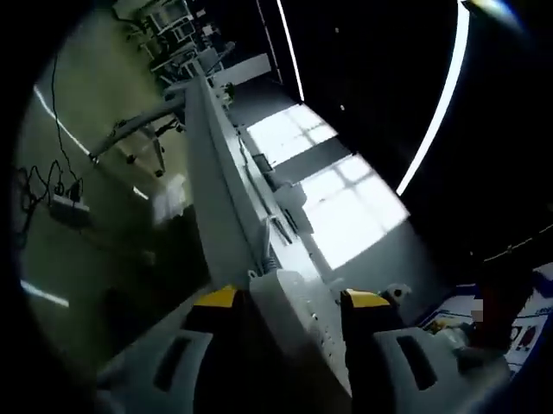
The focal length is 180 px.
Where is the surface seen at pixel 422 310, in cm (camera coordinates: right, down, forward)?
(204.5, 157.5, 186.1)

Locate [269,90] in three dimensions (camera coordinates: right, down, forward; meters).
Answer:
(-0.609, -3.618, 4.753)

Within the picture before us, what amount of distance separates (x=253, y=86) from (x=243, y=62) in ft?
4.056

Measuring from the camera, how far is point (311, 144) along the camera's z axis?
3559 millimetres

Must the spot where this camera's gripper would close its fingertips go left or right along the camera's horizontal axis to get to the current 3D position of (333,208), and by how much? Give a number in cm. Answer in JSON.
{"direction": "right", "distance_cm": 70.3}

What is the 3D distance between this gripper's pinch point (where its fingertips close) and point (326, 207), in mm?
2782

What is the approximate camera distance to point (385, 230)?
98.20 inches

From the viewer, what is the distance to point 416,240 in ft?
7.625

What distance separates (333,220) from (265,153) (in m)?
2.009

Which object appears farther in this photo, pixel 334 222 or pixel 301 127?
pixel 301 127

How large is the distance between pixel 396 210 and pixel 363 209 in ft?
1.889

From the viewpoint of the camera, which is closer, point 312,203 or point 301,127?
point 312,203

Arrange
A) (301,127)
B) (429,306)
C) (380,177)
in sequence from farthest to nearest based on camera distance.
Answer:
(301,127), (380,177), (429,306)

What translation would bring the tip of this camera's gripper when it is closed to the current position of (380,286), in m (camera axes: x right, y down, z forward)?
(1.323, 1.099, 2.067)

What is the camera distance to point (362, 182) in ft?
9.516

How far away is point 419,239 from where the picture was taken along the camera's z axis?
7.607 ft

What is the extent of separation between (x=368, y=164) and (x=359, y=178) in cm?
36.8

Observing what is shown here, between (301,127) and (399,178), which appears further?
(301,127)

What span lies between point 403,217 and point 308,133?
2.573m

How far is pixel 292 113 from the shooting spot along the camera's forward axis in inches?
161.70

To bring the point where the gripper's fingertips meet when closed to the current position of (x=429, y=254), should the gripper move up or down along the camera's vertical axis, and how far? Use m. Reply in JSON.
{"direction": "down", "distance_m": 0.703}

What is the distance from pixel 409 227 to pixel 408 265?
0.612m

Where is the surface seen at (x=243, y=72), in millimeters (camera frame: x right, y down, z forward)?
(-1330, -3916, 4110)

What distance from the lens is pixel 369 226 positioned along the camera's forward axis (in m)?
2.575

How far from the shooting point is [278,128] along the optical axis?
3942mm

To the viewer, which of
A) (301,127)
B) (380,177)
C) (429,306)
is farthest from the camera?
(301,127)

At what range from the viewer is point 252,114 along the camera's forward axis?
4388 millimetres
